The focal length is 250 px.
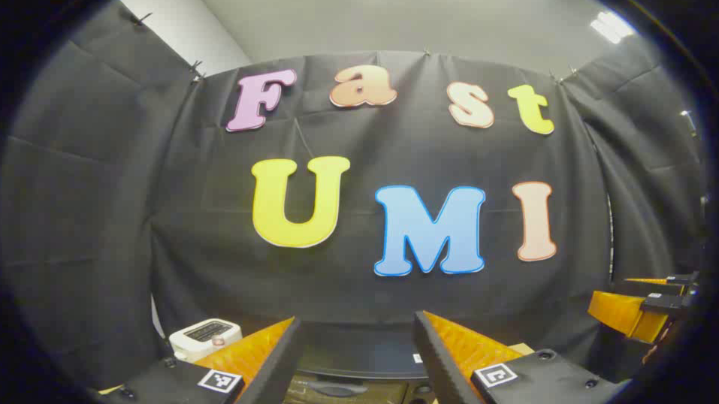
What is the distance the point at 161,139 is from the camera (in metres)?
0.78

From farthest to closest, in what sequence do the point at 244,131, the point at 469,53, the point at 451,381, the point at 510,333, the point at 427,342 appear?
1. the point at 469,53
2. the point at 244,131
3. the point at 510,333
4. the point at 427,342
5. the point at 451,381

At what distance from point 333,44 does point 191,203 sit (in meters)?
2.33

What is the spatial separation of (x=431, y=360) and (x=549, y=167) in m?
1.03

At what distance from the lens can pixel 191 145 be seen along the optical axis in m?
0.85

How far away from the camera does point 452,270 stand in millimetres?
700

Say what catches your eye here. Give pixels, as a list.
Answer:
- oven (351, 385)

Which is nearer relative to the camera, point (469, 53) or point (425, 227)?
point (425, 227)

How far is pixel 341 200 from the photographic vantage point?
2.551ft

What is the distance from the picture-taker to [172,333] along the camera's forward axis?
69.0cm

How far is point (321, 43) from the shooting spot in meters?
2.03

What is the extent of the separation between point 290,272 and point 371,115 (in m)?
0.68

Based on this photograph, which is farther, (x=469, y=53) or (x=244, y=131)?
(x=469, y=53)

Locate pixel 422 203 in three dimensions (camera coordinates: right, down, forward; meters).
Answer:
(0.204, 0.003, 0.756)

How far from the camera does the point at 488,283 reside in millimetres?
677

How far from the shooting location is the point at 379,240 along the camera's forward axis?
2.482 feet

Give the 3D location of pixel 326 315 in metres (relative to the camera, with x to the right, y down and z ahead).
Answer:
(-0.109, 0.434, 0.719)

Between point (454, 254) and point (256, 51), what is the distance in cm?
295.5
